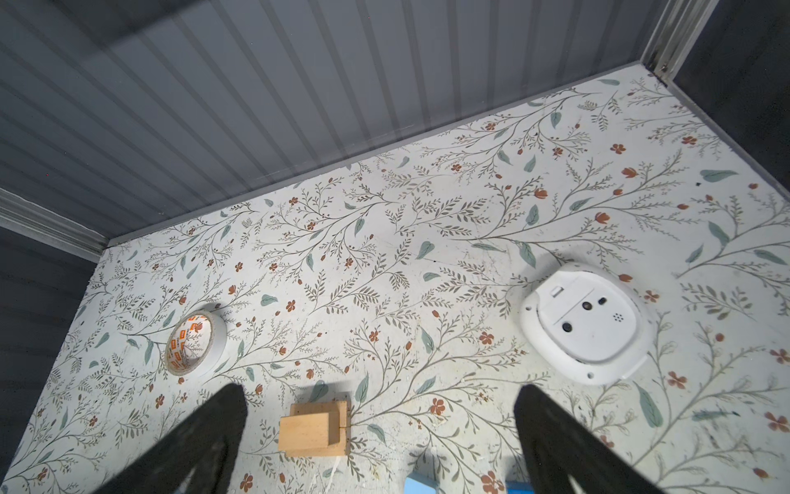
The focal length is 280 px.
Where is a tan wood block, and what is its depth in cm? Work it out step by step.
Pixel: (305, 431)
Edge pixels: (279, 434), (338, 428)
Apparent size = √((338 - 279)² + (434 - 428)²) = 59 px
Real size ≈ 6.5 cm
Distance from the camera = focal length × real size / apparent size = 280 × 6.5 / 59 = 30.8 cm
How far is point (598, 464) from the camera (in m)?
0.062
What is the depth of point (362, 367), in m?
0.350
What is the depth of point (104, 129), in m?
0.462
